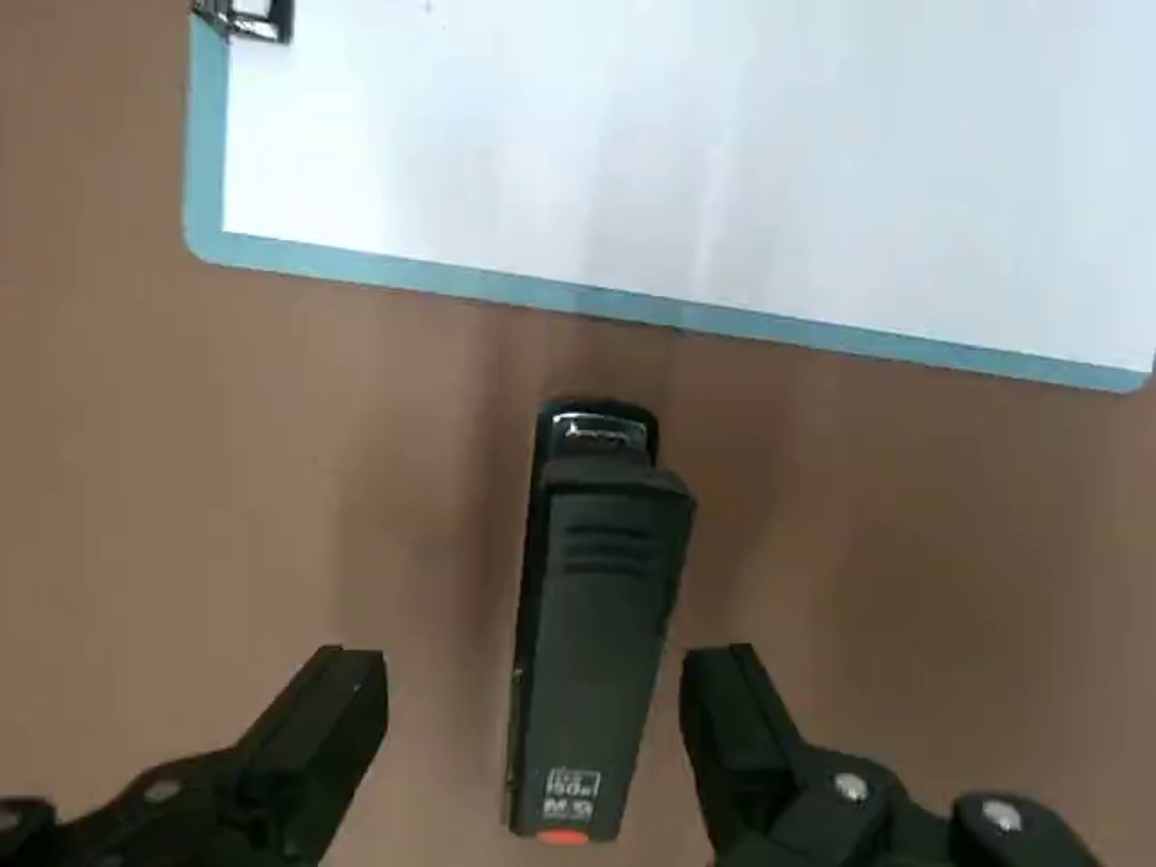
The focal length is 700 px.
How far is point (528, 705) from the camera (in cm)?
16.7
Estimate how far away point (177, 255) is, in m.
0.211
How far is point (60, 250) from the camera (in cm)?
21.0
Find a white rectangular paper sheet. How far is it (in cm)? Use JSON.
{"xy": [721, 145], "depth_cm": 21.0}
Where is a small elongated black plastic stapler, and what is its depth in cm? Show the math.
Pixel: (595, 625)
Edge pixels: (516, 612), (667, 628)
Span in the image = √((667 - 516)² + (628 - 612)²) = 152 px
True span ≈ 3.4 cm
Depth = focal length × true span / span in the image = 700 × 3.4 / 152 = 15.7 cm
